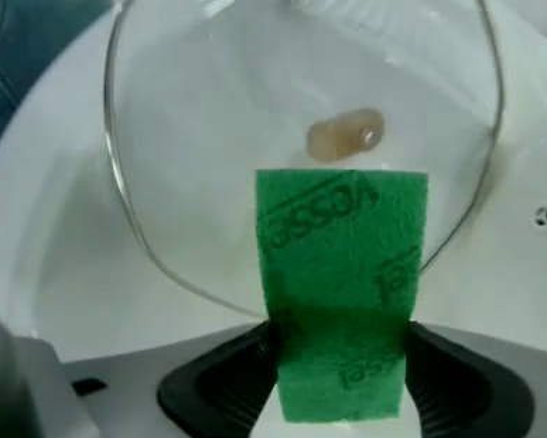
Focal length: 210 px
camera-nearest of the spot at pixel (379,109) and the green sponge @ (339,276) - the green sponge @ (339,276)
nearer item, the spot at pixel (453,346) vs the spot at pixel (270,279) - the spot at pixel (453,346)
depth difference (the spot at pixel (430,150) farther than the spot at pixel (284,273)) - 7.9 cm
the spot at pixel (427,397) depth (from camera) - 5.2 cm
